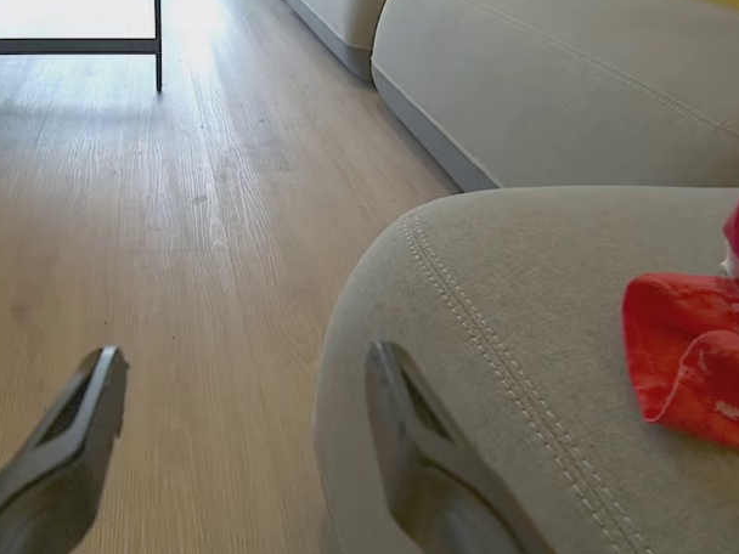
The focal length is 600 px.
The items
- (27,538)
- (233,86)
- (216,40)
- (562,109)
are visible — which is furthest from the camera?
(216,40)

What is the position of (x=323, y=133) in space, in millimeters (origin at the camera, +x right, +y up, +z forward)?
(-106, 327, 1387)

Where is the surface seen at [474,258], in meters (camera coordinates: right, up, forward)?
(0.056, 0.010, 0.355)

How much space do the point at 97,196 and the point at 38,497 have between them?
104.6 cm

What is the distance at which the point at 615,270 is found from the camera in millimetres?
341

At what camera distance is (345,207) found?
1.112 m

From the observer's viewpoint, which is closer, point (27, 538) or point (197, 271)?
point (27, 538)

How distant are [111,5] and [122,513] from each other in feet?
7.174

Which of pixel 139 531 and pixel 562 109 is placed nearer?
pixel 139 531

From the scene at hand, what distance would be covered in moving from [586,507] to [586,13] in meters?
0.914

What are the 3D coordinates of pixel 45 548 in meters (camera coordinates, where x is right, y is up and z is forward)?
(-0.040, -0.034, 0.069)

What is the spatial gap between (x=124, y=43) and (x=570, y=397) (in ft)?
4.746

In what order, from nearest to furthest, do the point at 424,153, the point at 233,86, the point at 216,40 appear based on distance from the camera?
the point at 424,153, the point at 233,86, the point at 216,40

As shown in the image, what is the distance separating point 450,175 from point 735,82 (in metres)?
0.542

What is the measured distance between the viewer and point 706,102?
69.5cm

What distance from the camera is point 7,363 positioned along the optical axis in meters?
0.660

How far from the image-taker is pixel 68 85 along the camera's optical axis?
141.5cm

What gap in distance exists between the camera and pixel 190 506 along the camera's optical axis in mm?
569

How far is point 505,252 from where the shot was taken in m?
0.357

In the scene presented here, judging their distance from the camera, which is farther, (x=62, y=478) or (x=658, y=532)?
(x=658, y=532)

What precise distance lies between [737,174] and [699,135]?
0.060 meters

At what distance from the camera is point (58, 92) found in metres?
1.379

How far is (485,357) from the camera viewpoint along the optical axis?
1.012 feet
